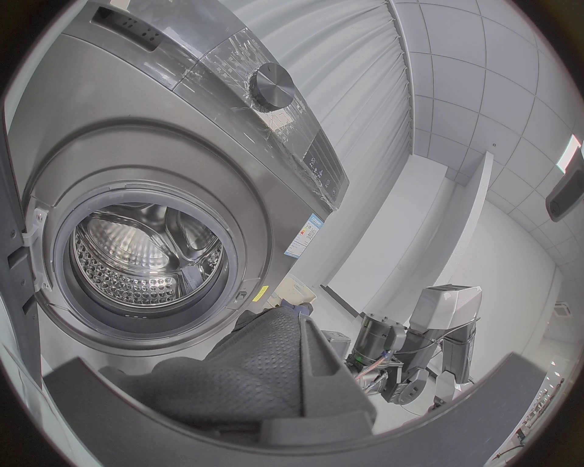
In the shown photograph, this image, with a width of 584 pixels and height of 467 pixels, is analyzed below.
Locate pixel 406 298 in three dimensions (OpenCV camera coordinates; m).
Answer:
(1.691, 0.972, 1.912)

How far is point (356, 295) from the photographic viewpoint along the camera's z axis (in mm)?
2189

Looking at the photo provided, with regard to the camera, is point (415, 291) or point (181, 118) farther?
point (415, 291)

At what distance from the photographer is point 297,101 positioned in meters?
0.187

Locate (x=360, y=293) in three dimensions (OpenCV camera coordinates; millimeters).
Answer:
(1026, 911, 2174)

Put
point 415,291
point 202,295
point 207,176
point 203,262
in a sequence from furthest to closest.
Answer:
point 415,291 → point 203,262 → point 202,295 → point 207,176

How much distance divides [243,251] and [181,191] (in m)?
0.155

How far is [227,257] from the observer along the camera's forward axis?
265 millimetres

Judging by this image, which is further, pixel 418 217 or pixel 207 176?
pixel 418 217

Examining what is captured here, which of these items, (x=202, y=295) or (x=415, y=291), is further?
(x=415, y=291)

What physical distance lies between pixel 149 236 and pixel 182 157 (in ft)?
1.337

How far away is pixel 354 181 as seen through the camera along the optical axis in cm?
141.0

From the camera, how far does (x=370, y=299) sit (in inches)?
82.14

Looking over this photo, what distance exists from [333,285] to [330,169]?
2.363 metres

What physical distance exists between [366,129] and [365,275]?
6.318 ft

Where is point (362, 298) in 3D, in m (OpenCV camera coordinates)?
(1.057, 0.975, 2.141)

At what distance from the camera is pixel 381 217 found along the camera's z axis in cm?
229.1

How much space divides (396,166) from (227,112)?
8.750 ft

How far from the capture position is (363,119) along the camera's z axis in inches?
40.80

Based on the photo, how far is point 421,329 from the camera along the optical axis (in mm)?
189

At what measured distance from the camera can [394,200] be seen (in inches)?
89.12

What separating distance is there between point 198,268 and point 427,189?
310.8cm

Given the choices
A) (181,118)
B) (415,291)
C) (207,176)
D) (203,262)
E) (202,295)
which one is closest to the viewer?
(181,118)
